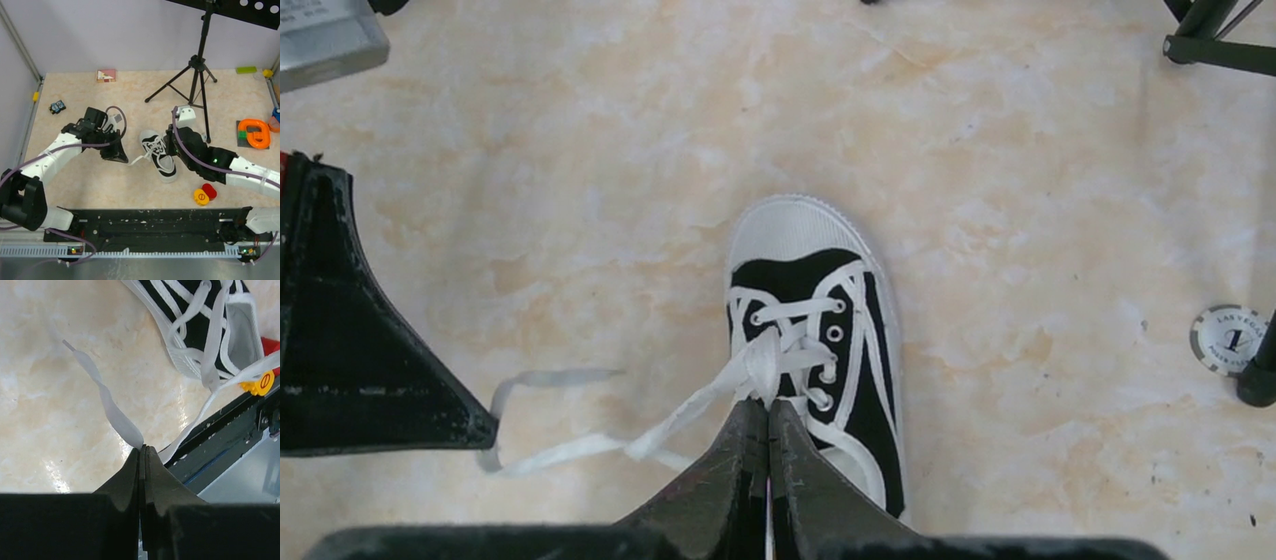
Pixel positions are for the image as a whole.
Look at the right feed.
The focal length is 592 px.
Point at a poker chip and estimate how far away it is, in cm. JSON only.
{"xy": [1227, 338], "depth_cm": 31.1}
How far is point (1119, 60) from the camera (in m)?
0.367
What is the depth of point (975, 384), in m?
0.334
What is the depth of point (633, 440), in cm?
36.6
